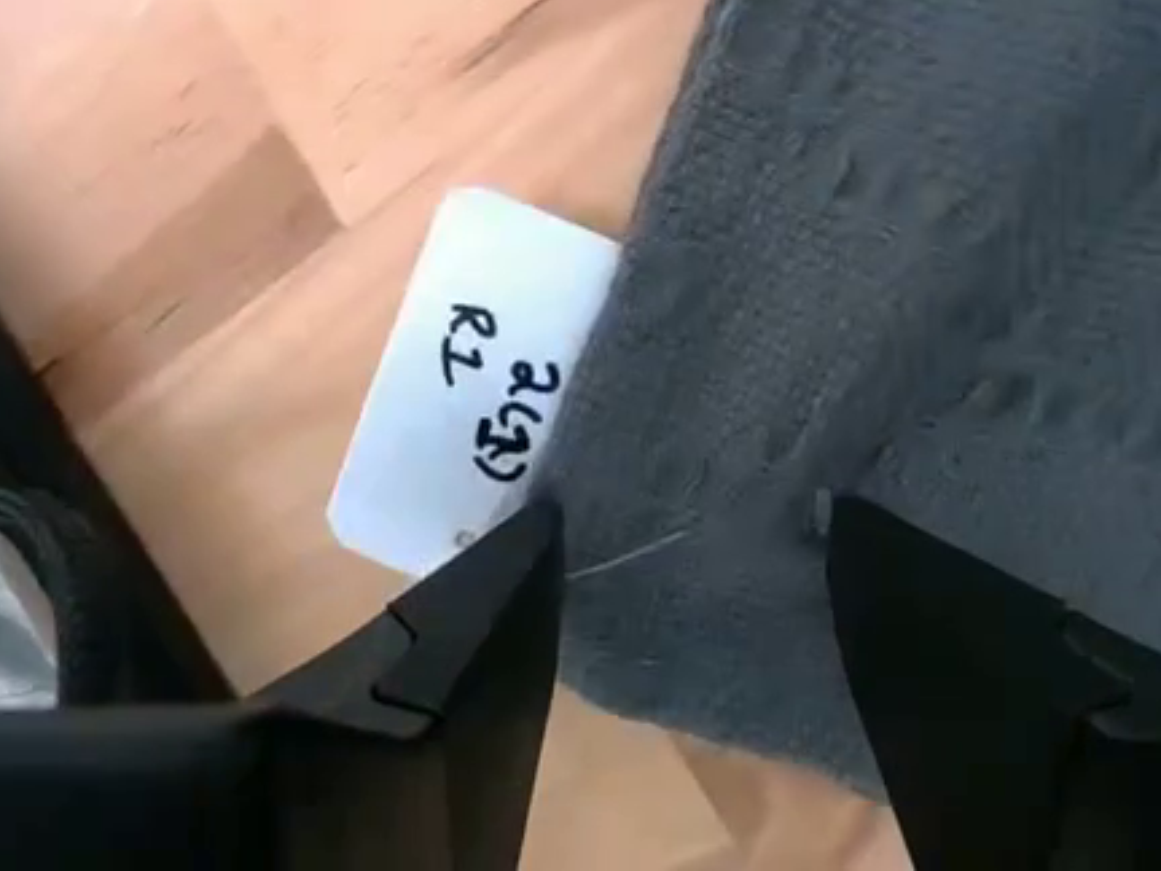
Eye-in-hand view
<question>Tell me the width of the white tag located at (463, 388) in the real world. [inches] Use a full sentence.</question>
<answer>The true width of the white tag located at (463, 388) is 1.1 inches.</answer>
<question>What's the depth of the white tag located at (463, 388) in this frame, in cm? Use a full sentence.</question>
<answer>The depth of the white tag located at (463, 388) is 12.5 centimeters.</answer>
